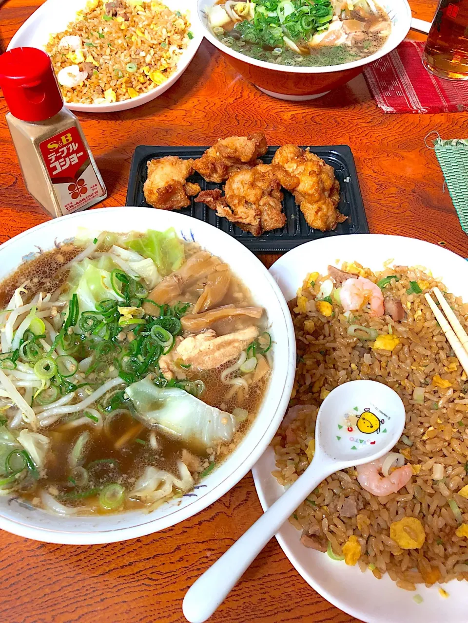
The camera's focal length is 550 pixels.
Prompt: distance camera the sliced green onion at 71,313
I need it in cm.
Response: Approximately 31 cm

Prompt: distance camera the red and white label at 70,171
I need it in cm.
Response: Approximately 36 cm

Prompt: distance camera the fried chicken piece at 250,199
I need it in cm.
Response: Approximately 38 cm

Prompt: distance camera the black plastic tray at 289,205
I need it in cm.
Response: Approximately 40 cm

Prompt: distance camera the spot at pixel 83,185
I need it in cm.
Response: Approximately 37 cm

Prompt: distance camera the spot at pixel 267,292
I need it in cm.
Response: Approximately 31 cm

